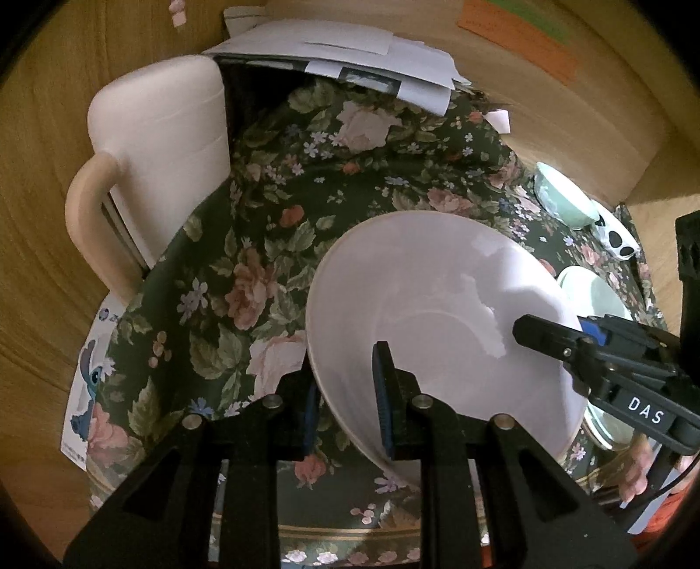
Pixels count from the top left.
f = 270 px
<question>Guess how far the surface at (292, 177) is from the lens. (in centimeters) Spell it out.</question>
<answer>twenty-four centimetres</answer>
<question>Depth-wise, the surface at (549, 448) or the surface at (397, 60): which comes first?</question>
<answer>the surface at (549, 448)</answer>
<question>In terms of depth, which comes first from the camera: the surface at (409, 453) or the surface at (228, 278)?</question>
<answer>the surface at (409, 453)</answer>
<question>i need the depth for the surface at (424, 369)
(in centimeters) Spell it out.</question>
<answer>fifteen centimetres</answer>
